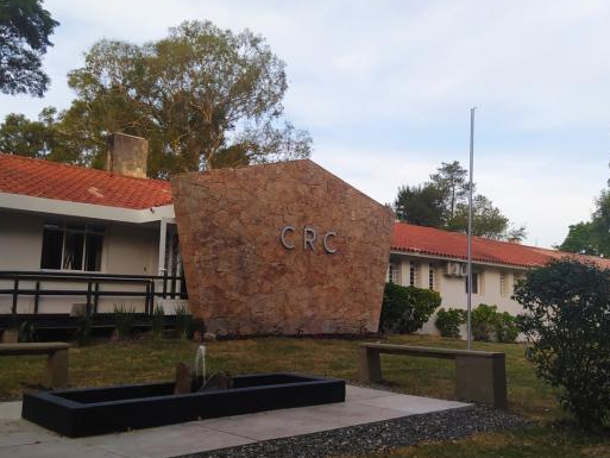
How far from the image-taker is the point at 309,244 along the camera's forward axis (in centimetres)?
1763

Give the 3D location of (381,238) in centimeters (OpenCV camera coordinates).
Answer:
(231, 29, 1998)

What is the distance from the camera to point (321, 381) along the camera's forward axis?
8.54 m

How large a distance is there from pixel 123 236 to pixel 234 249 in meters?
3.74

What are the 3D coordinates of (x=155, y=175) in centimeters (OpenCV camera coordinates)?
(-775, -277, 3418)

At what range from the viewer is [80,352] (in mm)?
12419

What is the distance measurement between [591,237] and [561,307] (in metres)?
23.3

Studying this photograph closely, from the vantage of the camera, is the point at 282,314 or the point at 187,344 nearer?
the point at 187,344

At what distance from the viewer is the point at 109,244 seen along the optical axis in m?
17.3

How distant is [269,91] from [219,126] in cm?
332

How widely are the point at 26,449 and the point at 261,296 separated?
10741 mm

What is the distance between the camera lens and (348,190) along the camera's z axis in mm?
19106

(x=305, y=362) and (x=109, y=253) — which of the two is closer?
(x=305, y=362)

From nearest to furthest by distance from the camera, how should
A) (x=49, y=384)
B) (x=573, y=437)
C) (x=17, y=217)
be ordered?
(x=573, y=437), (x=49, y=384), (x=17, y=217)

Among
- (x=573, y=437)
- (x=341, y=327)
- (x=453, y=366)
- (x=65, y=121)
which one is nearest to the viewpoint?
(x=573, y=437)

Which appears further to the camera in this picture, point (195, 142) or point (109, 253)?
point (195, 142)

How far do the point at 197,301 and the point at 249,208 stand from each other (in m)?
2.60

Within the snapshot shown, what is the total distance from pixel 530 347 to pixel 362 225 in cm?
1186

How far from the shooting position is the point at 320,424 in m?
7.09

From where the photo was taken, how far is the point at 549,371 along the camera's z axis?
7.42m

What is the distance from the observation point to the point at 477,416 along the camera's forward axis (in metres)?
7.89

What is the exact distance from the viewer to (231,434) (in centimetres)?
644

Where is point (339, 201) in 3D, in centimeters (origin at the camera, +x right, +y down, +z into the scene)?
(98, -78, 1877)
